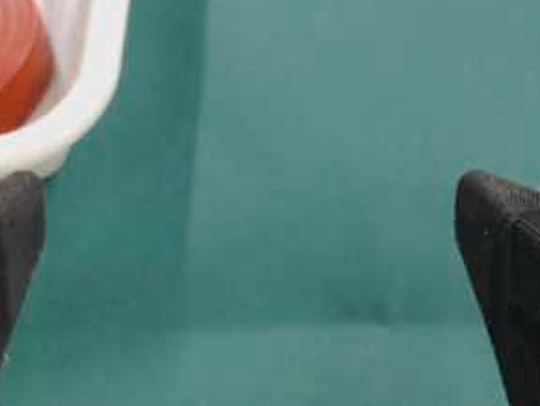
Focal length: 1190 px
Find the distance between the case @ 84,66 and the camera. 30.3 cm.
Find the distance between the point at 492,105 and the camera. 33.3 cm.
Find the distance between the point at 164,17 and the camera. 36.6 cm.
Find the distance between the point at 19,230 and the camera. 16.4 cm.
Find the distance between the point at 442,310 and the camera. 29.9 cm.
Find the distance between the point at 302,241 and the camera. 31.4 cm.
